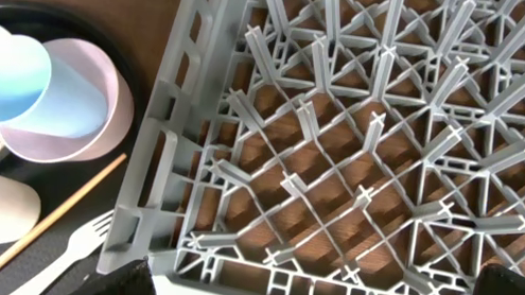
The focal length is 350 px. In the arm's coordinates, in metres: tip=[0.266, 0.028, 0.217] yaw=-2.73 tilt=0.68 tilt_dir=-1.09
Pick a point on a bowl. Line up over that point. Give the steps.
Bowl: pixel (36, 148)
Spot straight below the gripper: (331, 253)
Error right in the picture ~ -0.281 m
Error up in the picture ~ 0.096 m
Picture right, in the arm's axes = (cos(yaw), sin(yaw)) = (cos(-2.73), sin(-2.73)) = (-0.916, -0.400)
Picture up, in the arm's axes = (-sin(yaw), cos(yaw)) = (0.400, -0.916)
Move = error right * picture right + error up * picture up = -0.281 * (-0.916, -0.400) + 0.096 * (0.400, -0.916) = (0.296, 0.024) m
Target = tip + move = (0.266, 0.028) + (0.296, 0.024) = (0.562, 0.052) m
Length of the move = sqrt(0.296**2 + 0.024**2) = 0.297 m
Already lined up (within 0.02 m)? 0.297 >= 0.02, so no
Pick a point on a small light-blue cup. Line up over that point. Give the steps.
Small light-blue cup: pixel (27, 89)
Spot straight below the gripper: (331, 253)
Error right in the picture ~ -0.290 m
Error up in the picture ~ 0.150 m
Picture right, in the arm's axes = (cos(yaw), sin(yaw)) = (cos(-2.73), sin(-2.73)) = (-0.916, -0.400)
Picture up, in the arm's axes = (-sin(yaw), cos(yaw)) = (0.400, -0.916)
Move = error right * picture right + error up * picture up = -0.290 * (-0.916, -0.400) + 0.150 * (0.400, -0.916) = (0.326, -0.021) m
Target = tip + move = (0.266, 0.028) + (0.326, -0.021) = (0.592, 0.007) m
Length of the move = sqrt(0.326**2 + (-0.021)**2) = 0.327 m
Already lined up (within 0.02 m)? 0.327 >= 0.02, so no
